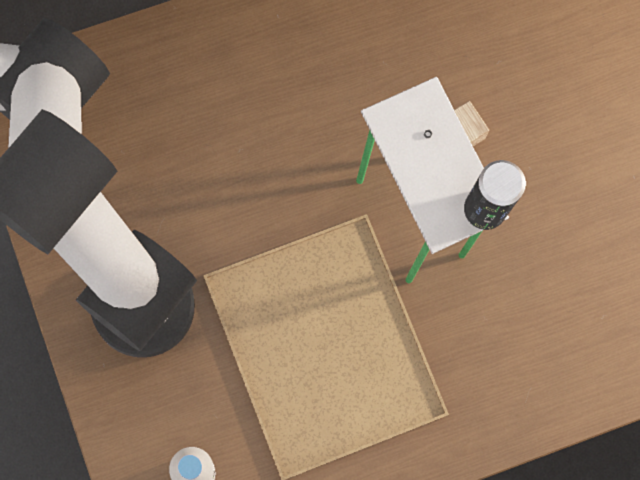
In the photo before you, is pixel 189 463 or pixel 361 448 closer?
pixel 189 463

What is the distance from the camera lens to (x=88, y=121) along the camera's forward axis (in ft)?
6.978

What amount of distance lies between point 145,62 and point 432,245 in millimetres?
576

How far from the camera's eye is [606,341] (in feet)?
6.859

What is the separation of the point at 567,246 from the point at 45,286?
73.3 cm

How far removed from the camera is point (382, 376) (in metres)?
2.063

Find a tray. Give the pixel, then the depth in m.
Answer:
(325, 347), 2.069 m

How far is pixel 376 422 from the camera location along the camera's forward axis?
2.049 m

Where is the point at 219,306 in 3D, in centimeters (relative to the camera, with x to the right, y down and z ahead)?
(-13.9, 9.2, 207.5)

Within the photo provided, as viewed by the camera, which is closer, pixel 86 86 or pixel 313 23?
pixel 86 86

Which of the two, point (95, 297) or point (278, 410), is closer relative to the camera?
point (95, 297)

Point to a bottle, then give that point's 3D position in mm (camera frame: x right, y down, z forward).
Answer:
(192, 465), at (-161, 284, 1887)

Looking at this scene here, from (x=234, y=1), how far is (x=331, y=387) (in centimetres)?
57.9

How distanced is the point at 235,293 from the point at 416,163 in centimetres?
38.0

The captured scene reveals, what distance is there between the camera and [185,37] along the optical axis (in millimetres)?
2160

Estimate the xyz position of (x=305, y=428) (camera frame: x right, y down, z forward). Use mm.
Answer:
(-20, 257, 2044)

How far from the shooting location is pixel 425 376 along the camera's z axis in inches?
81.34

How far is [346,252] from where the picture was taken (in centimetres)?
209.9

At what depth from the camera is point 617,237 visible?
212.3 centimetres
